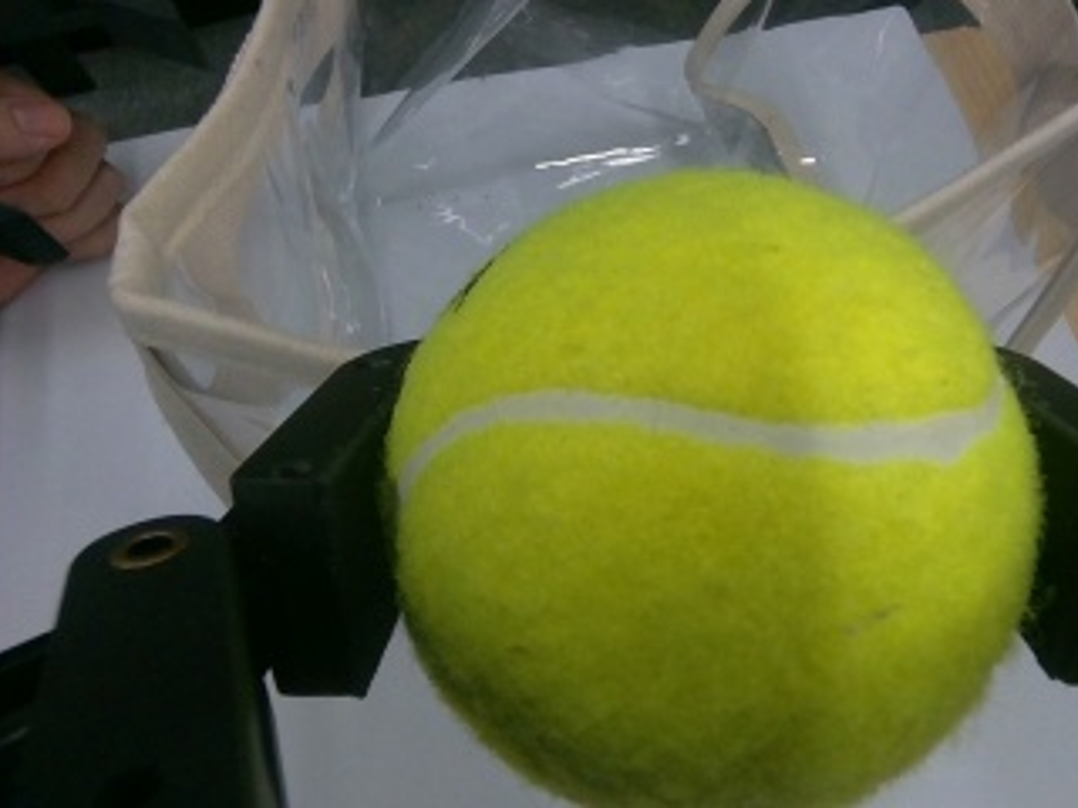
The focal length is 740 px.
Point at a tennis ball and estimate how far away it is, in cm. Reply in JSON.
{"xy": [712, 489], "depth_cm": 6.0}
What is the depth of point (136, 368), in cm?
33.6
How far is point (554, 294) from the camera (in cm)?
6.9
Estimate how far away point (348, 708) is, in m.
0.288
